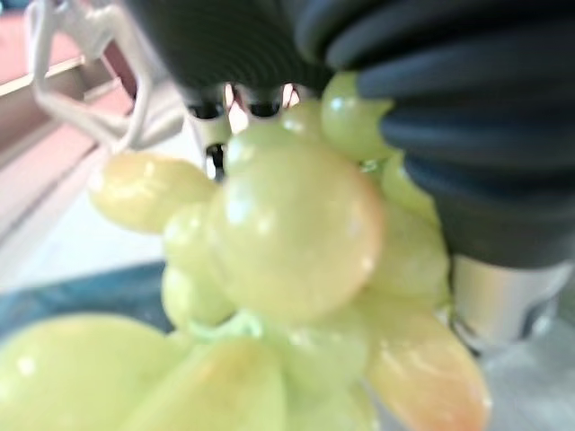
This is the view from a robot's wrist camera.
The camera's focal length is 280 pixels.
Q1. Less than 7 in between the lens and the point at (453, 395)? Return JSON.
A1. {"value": true}

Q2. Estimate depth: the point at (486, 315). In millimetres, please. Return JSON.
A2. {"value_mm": 76}

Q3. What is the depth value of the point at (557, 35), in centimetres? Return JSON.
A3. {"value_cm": 3.4}

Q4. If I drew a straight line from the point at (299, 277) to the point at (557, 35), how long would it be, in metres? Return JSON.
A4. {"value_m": 0.056}

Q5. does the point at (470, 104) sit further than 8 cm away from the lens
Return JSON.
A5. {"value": false}

